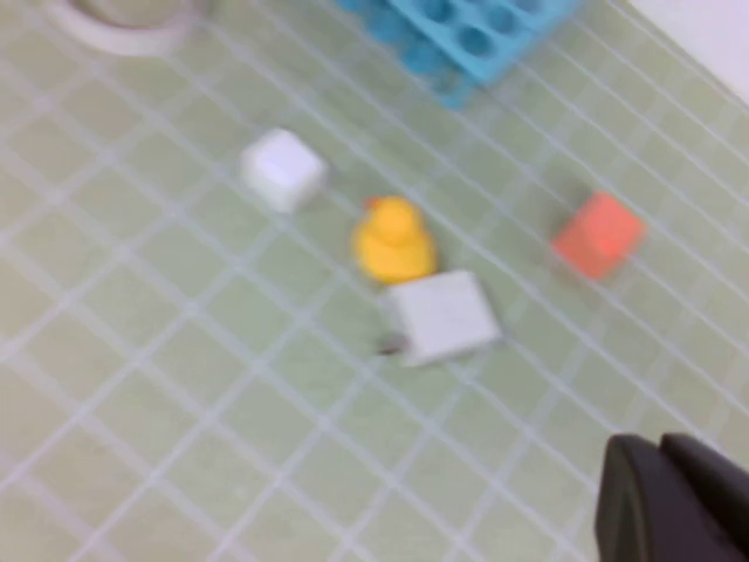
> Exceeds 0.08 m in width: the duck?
No.
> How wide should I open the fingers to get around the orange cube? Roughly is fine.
About 0.05 m.
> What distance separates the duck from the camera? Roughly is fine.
About 0.42 m.
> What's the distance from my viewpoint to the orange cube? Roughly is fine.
About 0.46 m.
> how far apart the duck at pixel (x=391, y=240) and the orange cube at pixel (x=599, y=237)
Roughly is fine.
About 0.14 m.
